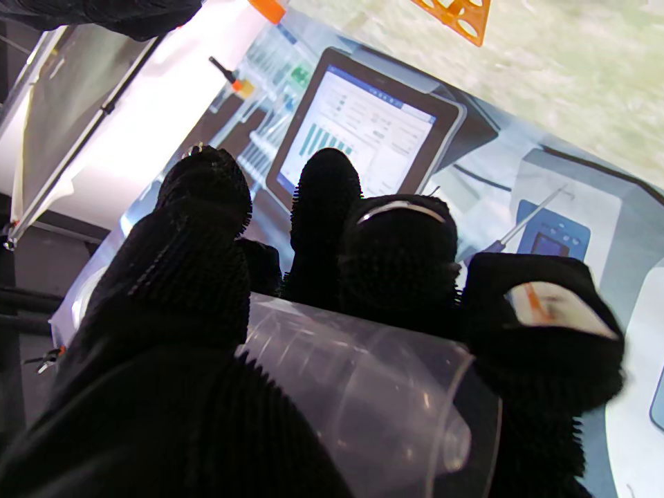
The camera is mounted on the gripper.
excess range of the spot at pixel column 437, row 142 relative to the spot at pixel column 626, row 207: 19.5 cm
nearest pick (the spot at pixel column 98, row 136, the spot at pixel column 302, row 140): The spot at pixel column 302, row 140
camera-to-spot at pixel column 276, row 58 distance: 97.1 cm
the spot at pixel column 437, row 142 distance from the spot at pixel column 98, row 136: 125.9 cm
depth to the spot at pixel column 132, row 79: 132.5 cm
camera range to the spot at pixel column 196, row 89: 126.6 cm
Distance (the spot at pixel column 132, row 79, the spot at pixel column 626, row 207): 148.6 cm
